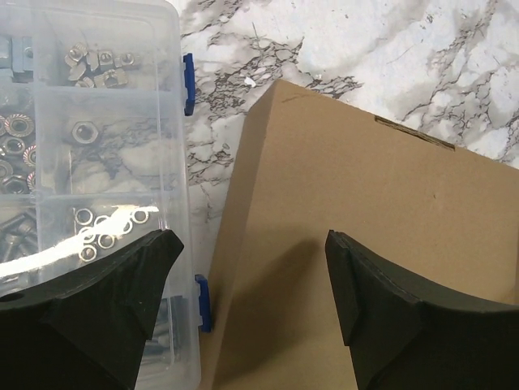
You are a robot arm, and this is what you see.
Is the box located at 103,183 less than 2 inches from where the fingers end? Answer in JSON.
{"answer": false}
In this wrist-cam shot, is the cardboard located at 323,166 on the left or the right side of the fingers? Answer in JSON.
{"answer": "right"}
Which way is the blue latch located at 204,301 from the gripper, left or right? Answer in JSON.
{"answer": "left"}
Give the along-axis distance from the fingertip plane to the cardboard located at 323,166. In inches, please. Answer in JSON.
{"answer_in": 1.4}
